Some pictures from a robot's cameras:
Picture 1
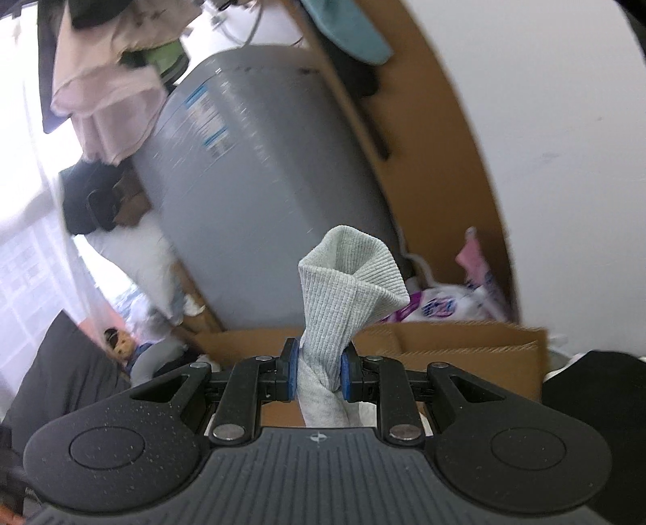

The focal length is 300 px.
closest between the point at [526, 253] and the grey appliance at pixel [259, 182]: the point at [526, 253]
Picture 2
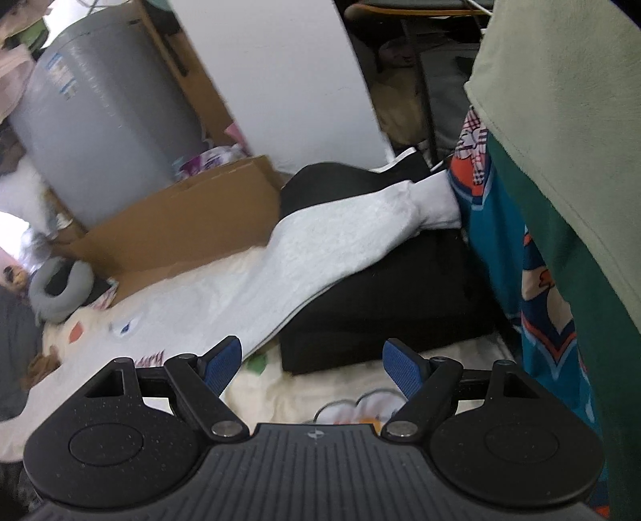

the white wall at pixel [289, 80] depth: 42.0 centimeters
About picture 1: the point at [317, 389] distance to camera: 11.2 centimeters
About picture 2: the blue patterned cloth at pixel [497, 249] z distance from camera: 28.4 centimeters
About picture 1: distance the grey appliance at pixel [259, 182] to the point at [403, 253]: 35.2 centimeters
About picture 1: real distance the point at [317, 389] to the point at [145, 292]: 82.7 centimeters
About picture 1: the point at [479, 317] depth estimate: 38.7 centimeters
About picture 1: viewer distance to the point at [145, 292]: 76.2 centimeters
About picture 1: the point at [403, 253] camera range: 66.2 centimeters
